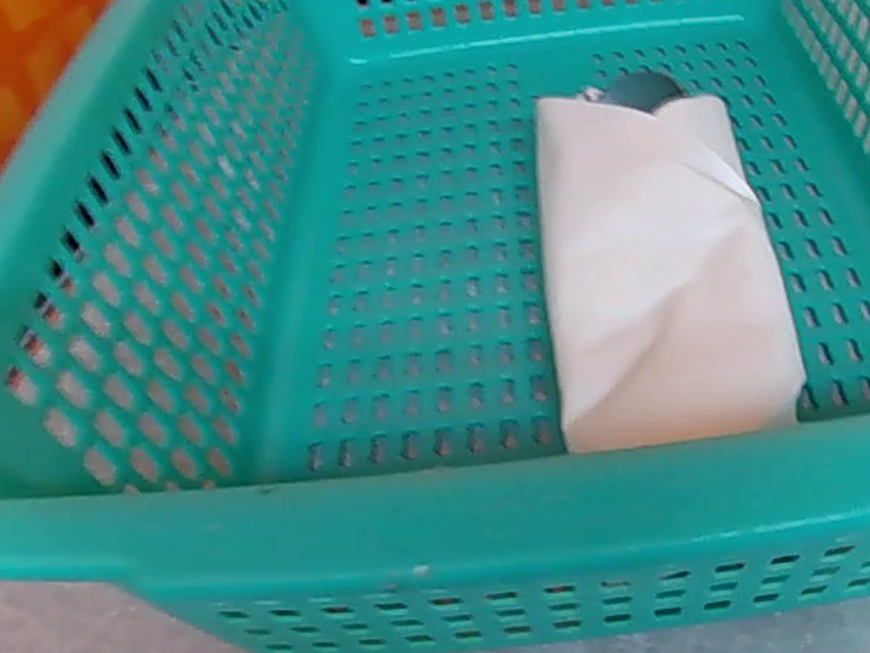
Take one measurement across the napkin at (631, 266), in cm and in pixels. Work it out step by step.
True size ~ 6.3 cm
Edge pixels: (545, 278), (772, 249)
Size in pixels = sqrt((772 - 545)**2 + (278 - 249)**2) = 229 px
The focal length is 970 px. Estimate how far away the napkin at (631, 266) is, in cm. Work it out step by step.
Depth = focal length * true size / size in pixels = 970 * 6.3 / 229 = 26.7 cm
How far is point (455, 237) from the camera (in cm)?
32.0
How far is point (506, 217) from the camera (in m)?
0.33
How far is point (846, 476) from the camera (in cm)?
11.6
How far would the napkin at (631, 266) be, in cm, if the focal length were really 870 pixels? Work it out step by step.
Depth = focal length * true size / size in pixels = 870 * 6.3 / 229 = 23.9 cm
